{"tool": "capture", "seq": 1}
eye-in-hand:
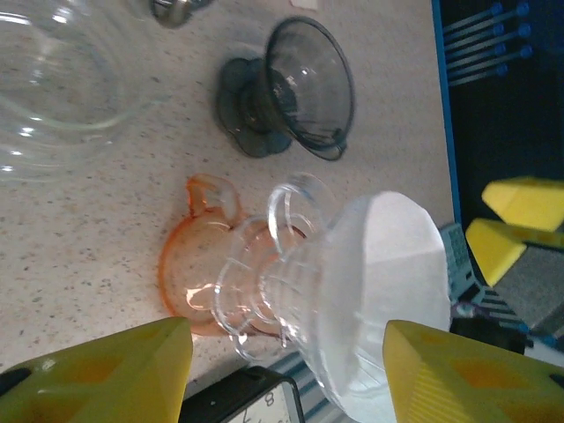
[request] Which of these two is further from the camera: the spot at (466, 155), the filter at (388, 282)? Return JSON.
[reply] {"answer": "spot at (466, 155)"}
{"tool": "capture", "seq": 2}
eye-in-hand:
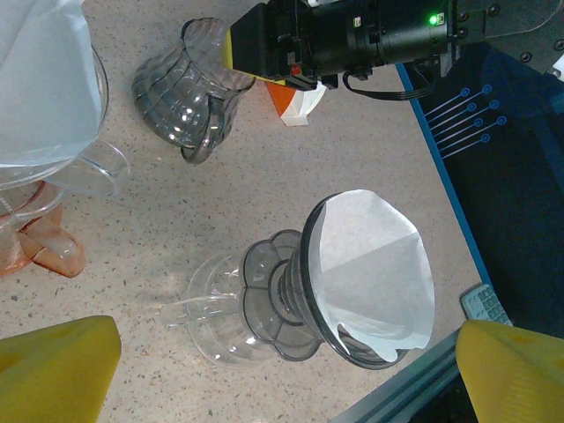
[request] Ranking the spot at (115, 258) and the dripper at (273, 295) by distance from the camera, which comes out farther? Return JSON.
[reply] {"answer": "spot at (115, 258)"}
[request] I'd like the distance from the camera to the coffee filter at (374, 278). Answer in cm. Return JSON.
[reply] {"answer_cm": 23.3}
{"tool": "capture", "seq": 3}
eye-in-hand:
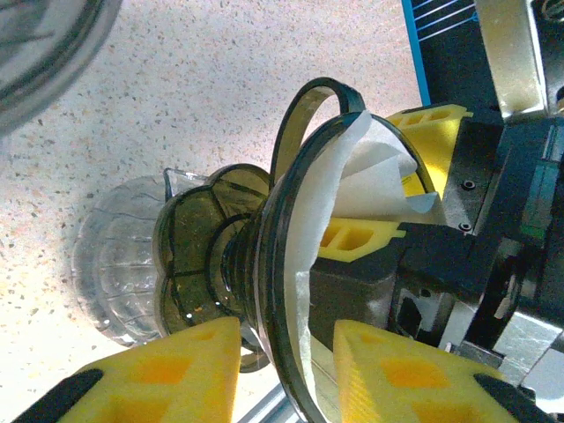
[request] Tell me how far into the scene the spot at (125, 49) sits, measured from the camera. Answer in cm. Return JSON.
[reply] {"answer_cm": 23.1}
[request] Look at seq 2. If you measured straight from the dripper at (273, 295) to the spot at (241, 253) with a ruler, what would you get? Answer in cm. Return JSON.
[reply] {"answer_cm": 12.3}
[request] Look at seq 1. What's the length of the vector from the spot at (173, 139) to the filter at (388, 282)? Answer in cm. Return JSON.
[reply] {"answer_cm": 20.4}
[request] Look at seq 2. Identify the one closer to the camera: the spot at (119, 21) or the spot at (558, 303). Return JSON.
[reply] {"answer": "spot at (119, 21)"}
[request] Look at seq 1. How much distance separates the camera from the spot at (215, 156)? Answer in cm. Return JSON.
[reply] {"answer_cm": 30.1}
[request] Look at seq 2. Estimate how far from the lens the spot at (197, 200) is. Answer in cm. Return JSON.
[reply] {"answer_cm": 35.3}
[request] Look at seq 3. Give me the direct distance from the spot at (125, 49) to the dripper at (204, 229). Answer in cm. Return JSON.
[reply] {"answer_cm": 16.0}
